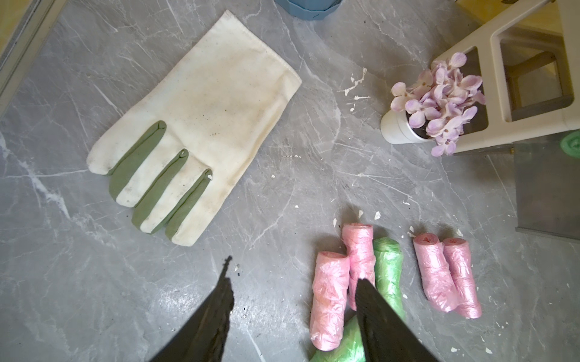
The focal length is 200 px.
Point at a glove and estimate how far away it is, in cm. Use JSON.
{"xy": [176, 154], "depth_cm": 23.0}
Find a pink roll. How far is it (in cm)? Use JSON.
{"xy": [357, 233], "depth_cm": 25.9}
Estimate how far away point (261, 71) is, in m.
0.27
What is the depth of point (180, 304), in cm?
22.9
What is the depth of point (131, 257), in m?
0.22
